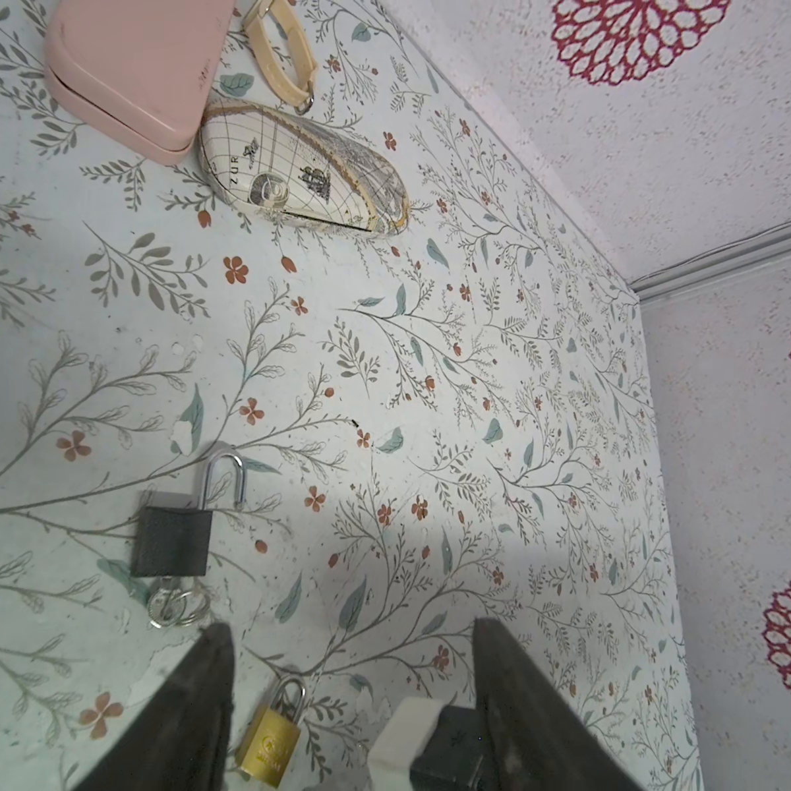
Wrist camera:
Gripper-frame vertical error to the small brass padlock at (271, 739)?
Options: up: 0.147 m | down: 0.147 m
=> down: 0.147 m
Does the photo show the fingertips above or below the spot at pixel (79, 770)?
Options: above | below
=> above
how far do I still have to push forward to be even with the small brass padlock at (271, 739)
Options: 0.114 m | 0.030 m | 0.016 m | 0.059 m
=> 0.059 m
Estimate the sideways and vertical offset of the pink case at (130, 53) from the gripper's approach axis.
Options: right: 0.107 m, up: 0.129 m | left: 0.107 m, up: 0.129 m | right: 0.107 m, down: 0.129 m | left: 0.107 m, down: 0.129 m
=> left: 0.107 m, up: 0.129 m
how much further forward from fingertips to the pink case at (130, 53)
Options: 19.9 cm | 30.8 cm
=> 19.9 cm
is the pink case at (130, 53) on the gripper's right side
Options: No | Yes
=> No
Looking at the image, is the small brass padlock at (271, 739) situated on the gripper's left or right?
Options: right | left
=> left
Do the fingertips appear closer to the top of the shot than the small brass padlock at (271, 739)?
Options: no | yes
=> yes
